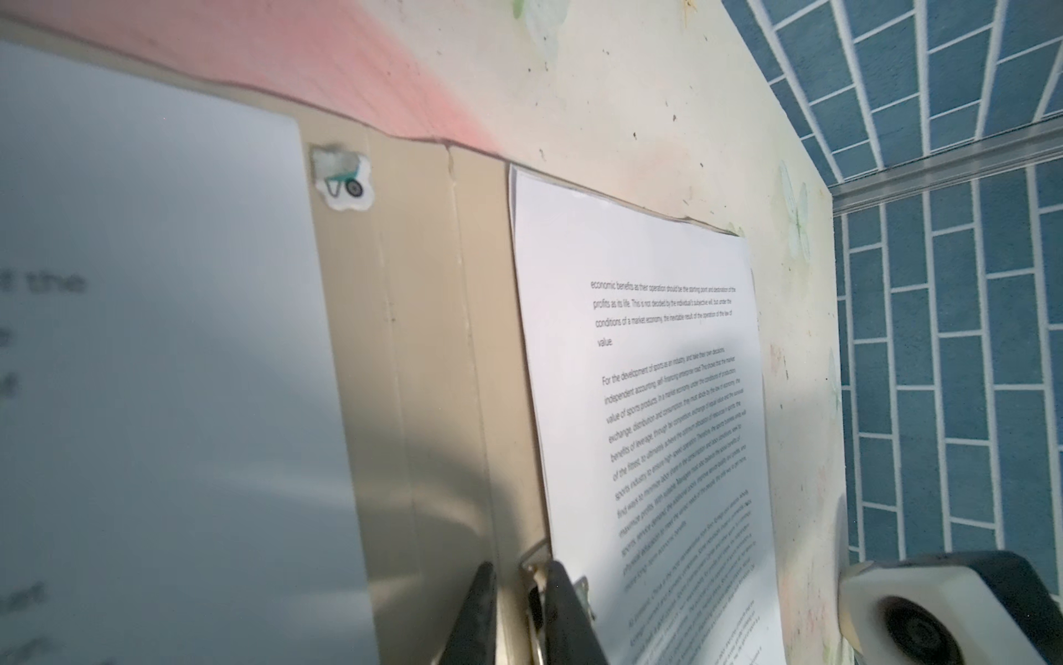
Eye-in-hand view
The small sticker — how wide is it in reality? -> Approx. 12 millimeters.
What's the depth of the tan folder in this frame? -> Approx. 91 millimeters.
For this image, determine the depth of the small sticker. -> Approx. 81 millimeters.
